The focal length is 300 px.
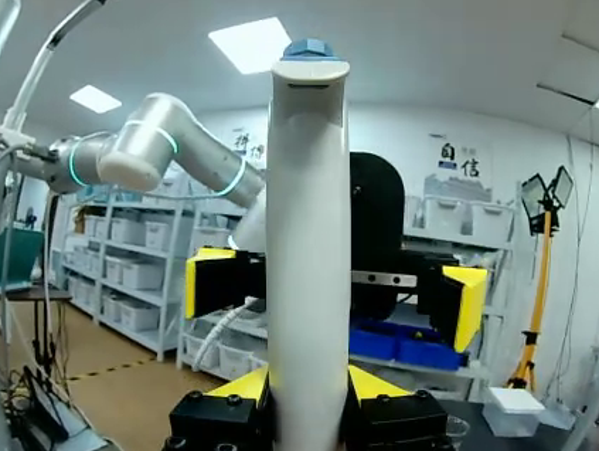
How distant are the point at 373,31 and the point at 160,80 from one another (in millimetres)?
2104

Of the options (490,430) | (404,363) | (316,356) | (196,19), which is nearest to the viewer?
(316,356)

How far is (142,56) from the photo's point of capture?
84.87 inches

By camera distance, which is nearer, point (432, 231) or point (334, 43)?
point (432, 231)

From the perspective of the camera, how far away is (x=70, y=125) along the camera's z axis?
11.992 ft

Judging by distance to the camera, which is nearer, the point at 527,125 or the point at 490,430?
the point at 490,430

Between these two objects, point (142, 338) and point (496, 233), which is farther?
point (142, 338)

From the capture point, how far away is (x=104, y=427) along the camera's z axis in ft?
3.520

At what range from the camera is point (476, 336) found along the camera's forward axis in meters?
1.896

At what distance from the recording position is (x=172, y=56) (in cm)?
218.7

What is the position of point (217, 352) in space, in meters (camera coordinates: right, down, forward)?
(-0.638, 0.951, 2.077)

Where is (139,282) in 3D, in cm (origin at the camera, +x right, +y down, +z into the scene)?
(-157.5, 52.0, 259.7)

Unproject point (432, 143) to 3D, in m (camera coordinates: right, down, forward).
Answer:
(1.133, -0.730, 2.343)

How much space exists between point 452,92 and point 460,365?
6.911 feet

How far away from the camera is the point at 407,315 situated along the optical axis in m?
2.160

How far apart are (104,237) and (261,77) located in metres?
2.356

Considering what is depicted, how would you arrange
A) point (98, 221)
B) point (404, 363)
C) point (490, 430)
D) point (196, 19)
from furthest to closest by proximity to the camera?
point (98, 221) > point (196, 19) > point (404, 363) > point (490, 430)

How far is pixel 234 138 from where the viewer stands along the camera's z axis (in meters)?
3.054

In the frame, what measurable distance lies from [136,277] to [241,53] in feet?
7.276

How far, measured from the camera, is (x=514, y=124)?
2.107m

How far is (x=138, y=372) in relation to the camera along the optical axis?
1.882 meters

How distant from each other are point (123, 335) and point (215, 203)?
176.0 centimetres

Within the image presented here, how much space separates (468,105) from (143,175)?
2.638 metres
